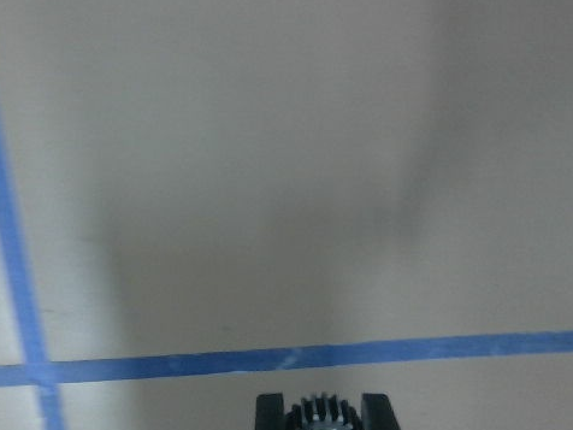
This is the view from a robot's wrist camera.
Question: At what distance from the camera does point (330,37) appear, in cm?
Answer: 20 centimetres.

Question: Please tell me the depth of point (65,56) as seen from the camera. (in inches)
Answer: 8 inches.

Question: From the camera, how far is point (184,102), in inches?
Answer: 8 inches.

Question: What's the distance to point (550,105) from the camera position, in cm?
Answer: 21 centimetres.

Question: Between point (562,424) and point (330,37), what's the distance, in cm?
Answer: 19 centimetres.

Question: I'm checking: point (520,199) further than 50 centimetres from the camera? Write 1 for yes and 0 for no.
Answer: 0

